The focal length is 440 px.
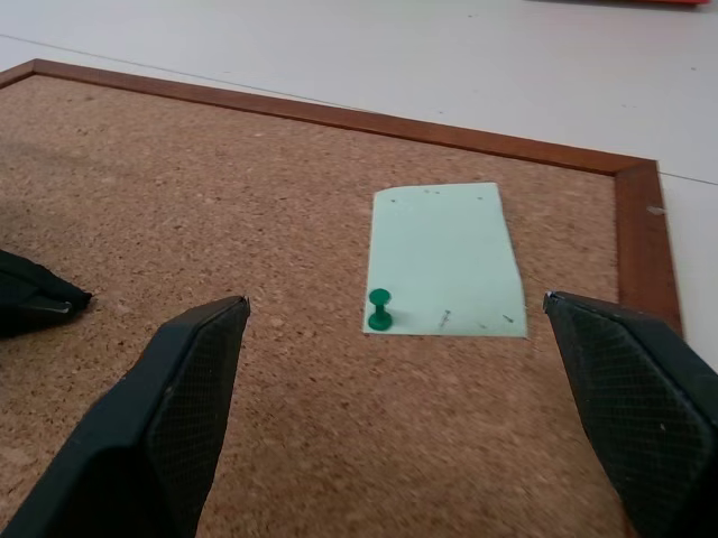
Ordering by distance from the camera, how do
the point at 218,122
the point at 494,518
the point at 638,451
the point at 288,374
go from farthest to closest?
the point at 218,122, the point at 288,374, the point at 494,518, the point at 638,451

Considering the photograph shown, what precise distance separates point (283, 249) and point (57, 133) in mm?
168

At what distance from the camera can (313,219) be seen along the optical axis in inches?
7.16

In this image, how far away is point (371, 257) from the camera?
0.17 m

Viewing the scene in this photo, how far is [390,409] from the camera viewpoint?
121 mm

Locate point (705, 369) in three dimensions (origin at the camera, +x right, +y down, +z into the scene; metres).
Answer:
(0.053, 0.015, 0.064)

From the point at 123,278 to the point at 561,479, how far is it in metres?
0.15

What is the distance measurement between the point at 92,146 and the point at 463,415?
0.741ft

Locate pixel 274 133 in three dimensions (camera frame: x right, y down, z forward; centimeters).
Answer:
(-4.1, -7.3, 23.5)

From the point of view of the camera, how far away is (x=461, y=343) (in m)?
0.14

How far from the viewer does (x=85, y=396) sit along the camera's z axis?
0.13 meters

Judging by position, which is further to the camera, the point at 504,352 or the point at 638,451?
the point at 504,352

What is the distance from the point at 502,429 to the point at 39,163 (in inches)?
9.51

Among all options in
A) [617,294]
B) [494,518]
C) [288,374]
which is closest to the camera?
[494,518]

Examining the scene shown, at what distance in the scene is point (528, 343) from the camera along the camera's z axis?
0.14m

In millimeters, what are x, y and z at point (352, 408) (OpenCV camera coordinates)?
(0, 39, 122)

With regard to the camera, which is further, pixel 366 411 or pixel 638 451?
pixel 366 411

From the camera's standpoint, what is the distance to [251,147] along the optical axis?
0.23 metres

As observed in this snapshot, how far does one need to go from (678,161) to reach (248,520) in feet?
0.86

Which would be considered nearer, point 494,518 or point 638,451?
point 638,451

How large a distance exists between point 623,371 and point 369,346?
0.248 feet

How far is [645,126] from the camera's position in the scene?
0.26 metres

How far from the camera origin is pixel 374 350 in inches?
5.33
